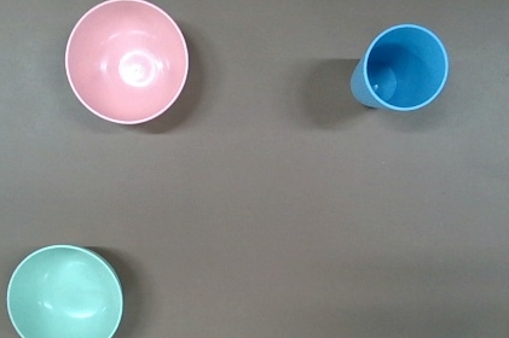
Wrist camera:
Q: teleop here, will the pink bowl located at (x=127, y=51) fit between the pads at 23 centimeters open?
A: Yep
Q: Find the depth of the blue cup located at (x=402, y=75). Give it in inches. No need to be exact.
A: Estimated at 21 inches.
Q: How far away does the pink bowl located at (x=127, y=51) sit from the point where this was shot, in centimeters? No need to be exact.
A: I'd say 55 centimeters.
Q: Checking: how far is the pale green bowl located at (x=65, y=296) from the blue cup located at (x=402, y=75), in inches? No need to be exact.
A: Best guess: 19 inches.
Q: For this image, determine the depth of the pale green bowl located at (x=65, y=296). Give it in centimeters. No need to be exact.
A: 58 centimeters from the camera.
